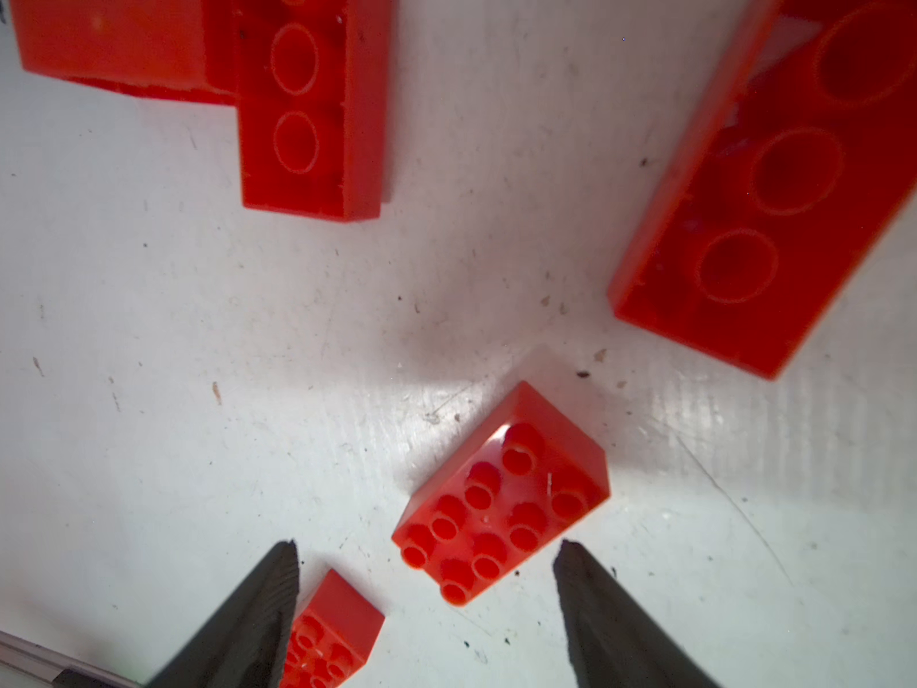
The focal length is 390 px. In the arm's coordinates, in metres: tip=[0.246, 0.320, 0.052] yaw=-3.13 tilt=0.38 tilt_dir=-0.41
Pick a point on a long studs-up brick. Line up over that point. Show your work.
Long studs-up brick: pixel (503, 507)
Where the gripper would land: (457, 505)
Offset right in the image ≈ 0.013 m
Offset up in the image ≈ 0.002 m
Image right, in the arm's axes = (cos(yaw), sin(yaw)) = (cos(-3.13), sin(-3.13)) = (-1.000, -0.012)
Image up, in the arm's axes = (-sin(yaw), cos(yaw)) = (0.012, -1.000)
Move = offset right · image right + offset up · image up = 0.013 · (-1.000, -0.012) + 0.002 · (0.012, -1.000) = (-0.013, -0.002) m
New position = tip + move = (0.246, 0.320) + (-0.013, -0.002) = (0.233, 0.318) m
Distance to move = √((-0.013)² + (-0.002)²) = 0.013 m
Lined up already (within 0.02 m)? 0.013 < 0.02, so yes
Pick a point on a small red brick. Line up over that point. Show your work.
Small red brick: pixel (334, 626)
Where the gripper would land: (457, 505)
Offset right in the image ≈ -0.051 m
Offset up in the image ≈ -0.073 m
Image right, in the arm's axes = (cos(yaw), sin(yaw)) = (cos(-3.13), sin(-3.13)) = (-1.000, -0.012)
Image up, in the arm's axes = (-sin(yaw), cos(yaw)) = (0.012, -1.000)
Move = offset right · image right + offset up · image up = -0.051 · (-1.000, -0.012) + (-0.073) · (0.012, -1.000) = (0.050, 0.074) m
New position = tip + move = (0.246, 0.320) + (0.050, 0.074) = (0.296, 0.394) m
Distance to move = √(0.050² + 0.074²) = 0.089 m
Lined up already (within 0.02 m)? 0.089 ≥ 0.02, so no
